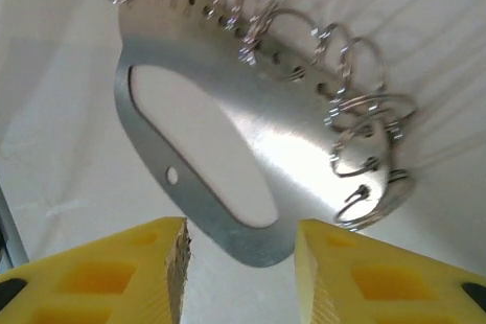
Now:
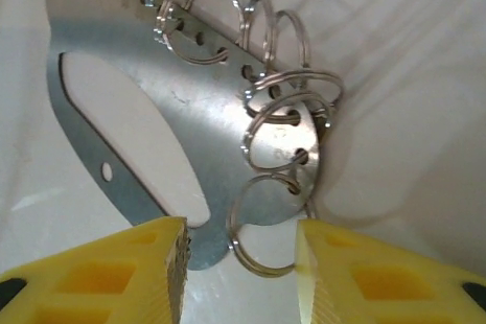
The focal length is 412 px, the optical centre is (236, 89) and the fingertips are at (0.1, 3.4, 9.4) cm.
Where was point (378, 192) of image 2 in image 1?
[445, 197]
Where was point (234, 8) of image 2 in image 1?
[311, 33]
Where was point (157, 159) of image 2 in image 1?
[225, 165]
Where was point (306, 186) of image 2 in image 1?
[376, 190]
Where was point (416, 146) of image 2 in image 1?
[481, 158]
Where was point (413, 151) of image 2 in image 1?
[478, 162]
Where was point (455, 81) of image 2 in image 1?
out of view
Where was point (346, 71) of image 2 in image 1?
[418, 91]
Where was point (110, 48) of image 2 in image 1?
[183, 63]
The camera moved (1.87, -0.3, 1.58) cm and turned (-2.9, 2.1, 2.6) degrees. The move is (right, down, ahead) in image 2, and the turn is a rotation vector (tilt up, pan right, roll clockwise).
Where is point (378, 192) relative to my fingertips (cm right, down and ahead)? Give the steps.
Same point in image 1: (445, 197)
Lens distortion: small
Corrected for the turn = (445, 197) rotated by (2.9, -2.1, -2.6) degrees = (428, 164)
Shift in x = 428 - 378 = 50 px
Pixels from centre = 428 - 236 = 192 px
Depth = (focal length × move right - pixels from centre × move ahead) / shift = (412 × 1.87 - 192 × 1.58) / 50 = (770.44 - 303.36) / 50 = 467.08 / 50 = 9.3 cm
Right of the camera = (x - centre x) × depth / focal length = (378 - 236) × 9.3 / 412 = 3.2 cm
Down from the camera = (y - centre y) × depth / focal length = (192 - 89) × 9.3 / 412 = 2.3 cm
Offset = (right, down, depth) - fingertips = (3.2, 2.3, 9.3) - (0.1, 3.4, 9.4) = (3.1, -1.1, -0.1) cm
Is that point where the fingertips would close? maybe
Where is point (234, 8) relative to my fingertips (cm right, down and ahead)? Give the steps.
Same point in image 1: (311, 33)
Lens distortion: small
Corrected for the turn = (311, 33) rotated by (2.9, -2.1, -2.6) degrees = (293, 9)
Shift in x = 293 - 234 = 59 px
Pixels from centre = 293 - 236 = 57 px
Depth = (focal length × move right - pixels from centre × move ahead) / shift = (412 × 1.87 - 57 × 1.58) / 59 = (770.44 - 90.06) / 59 = 680.38 / 59 = 11.5 cm
Right of the camera = (x - centre x) × depth / focal length = (234 - 236) × 11.5 / 412 = -0.1 cm
Down from the camera = (y - centre y) × depth / focal length = (8 - 89) × 11.5 / 412 = -2.3 cm
Offset = (right, down, depth) - fingertips = (-0.1, -2.3, 11.5) - (0.1, 3.4, 9.4) = (-0.2, -5.7, 2.1) cm
Is that point where the fingertips would close? no
